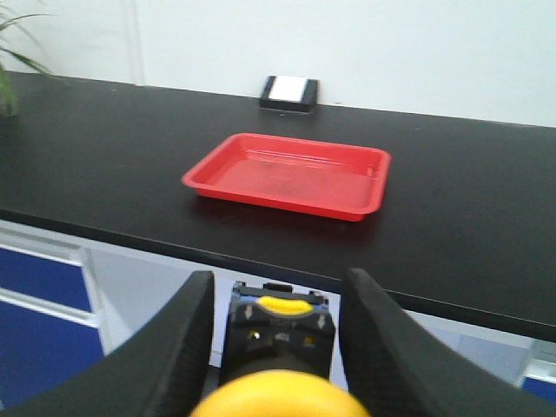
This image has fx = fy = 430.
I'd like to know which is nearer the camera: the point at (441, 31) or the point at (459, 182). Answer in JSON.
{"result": "point at (459, 182)"}
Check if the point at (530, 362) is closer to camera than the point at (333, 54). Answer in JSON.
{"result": true}
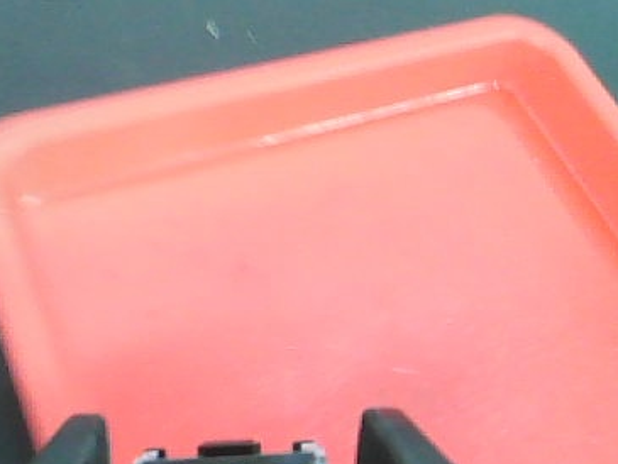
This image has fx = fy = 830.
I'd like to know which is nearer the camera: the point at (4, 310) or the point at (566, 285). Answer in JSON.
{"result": "point at (4, 310)"}
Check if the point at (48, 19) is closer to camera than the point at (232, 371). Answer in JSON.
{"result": false}
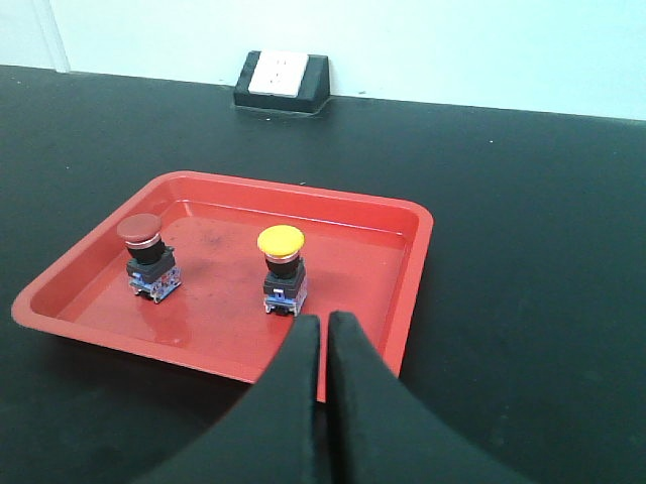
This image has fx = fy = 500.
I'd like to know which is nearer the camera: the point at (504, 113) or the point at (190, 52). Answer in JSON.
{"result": "point at (504, 113)"}
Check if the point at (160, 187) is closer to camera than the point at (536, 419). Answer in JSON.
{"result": false}
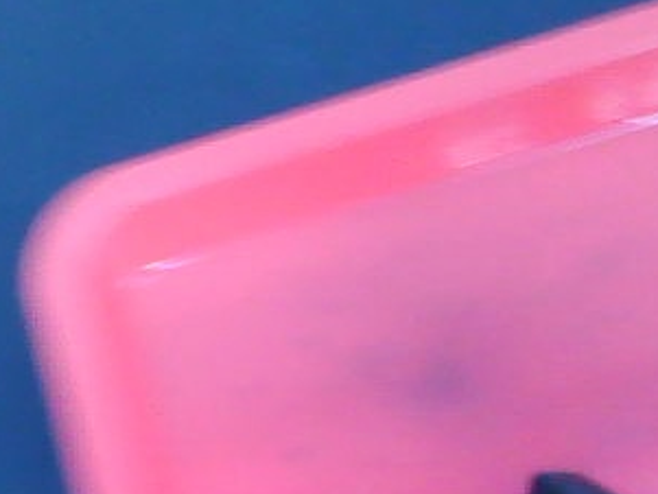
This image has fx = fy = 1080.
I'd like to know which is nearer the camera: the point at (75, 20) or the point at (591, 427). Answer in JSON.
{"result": "point at (591, 427)"}
